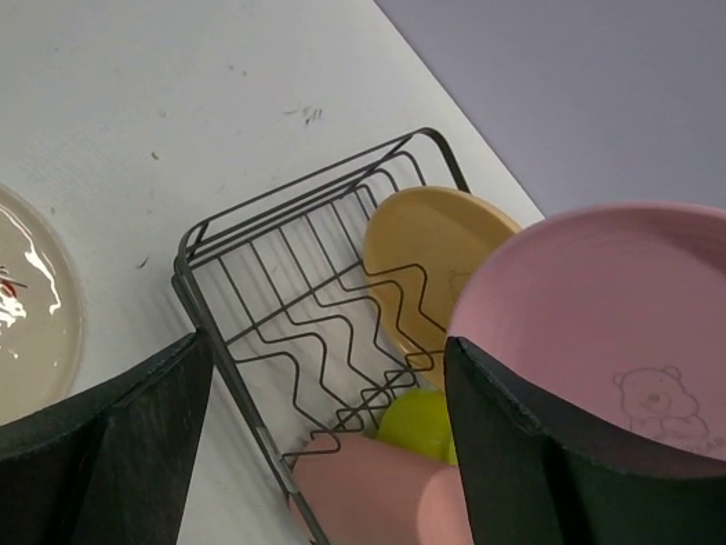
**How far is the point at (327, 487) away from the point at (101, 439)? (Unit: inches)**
Approximately 13.0 in

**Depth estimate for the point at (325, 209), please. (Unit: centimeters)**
Approximately 50.3 cm

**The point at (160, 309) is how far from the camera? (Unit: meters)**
Approximately 0.400 m

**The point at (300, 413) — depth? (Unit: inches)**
Approximately 17.9 in

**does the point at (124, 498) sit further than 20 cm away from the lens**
Nope

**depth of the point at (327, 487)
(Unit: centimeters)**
Approximately 38.5 cm

